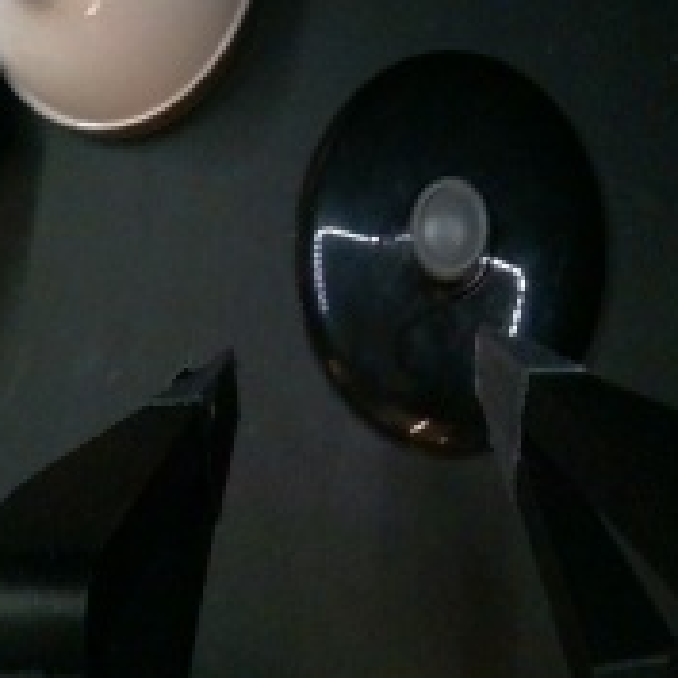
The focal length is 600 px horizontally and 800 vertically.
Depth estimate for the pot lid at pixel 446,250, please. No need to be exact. 205 millimetres
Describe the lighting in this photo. The scene is dimly lit, with a few bright reflections on shiny surfaces.
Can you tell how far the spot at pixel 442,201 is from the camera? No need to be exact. 207 millimetres
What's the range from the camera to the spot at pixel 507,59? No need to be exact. 230 millimetres
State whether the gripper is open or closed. The gripper is open.
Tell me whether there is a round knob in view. Yes, a round grey knob is in view.
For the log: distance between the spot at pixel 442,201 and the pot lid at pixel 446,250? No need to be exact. 13 millimetres
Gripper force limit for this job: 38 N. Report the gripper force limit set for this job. 38 N
